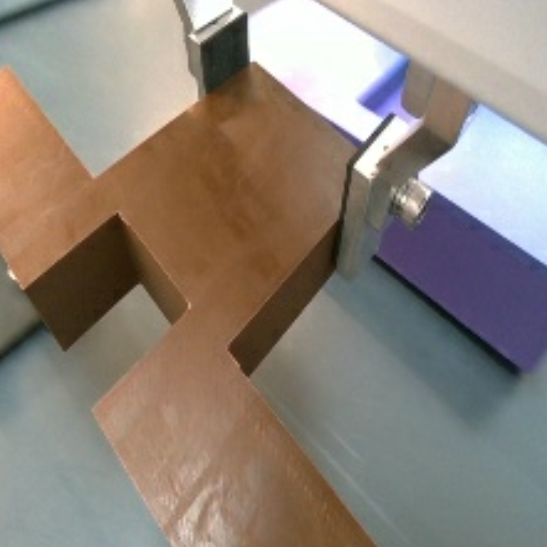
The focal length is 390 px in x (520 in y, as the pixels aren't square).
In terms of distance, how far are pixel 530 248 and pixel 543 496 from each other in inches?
3.29

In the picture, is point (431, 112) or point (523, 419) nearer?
point (431, 112)

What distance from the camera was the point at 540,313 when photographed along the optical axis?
7.04 inches

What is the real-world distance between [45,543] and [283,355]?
0.12m

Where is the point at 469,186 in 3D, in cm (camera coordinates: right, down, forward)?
(9.7, -3.2, 19.3)

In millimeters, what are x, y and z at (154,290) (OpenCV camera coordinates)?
(-40, 4, 130)

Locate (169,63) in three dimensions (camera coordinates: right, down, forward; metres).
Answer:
(-0.092, -0.140, 0.338)

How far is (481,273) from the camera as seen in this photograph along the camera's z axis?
0.627ft

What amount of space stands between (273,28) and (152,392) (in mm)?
229

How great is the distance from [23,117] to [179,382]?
0.315 ft

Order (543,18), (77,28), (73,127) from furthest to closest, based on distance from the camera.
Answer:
(77,28) → (73,127) → (543,18)

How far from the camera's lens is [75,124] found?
11.25 inches

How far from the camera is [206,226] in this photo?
119mm

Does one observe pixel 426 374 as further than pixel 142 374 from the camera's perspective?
Yes

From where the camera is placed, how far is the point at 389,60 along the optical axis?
0.831 feet

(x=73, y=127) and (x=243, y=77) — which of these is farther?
(x=73, y=127)

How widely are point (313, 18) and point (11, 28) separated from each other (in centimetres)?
28.7

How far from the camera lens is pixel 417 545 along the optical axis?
0.527 ft

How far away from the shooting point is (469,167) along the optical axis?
201mm

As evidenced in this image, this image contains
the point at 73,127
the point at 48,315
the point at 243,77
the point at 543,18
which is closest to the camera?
the point at 543,18

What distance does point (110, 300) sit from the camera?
135 millimetres

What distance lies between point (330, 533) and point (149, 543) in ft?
0.34

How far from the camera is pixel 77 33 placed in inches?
13.97
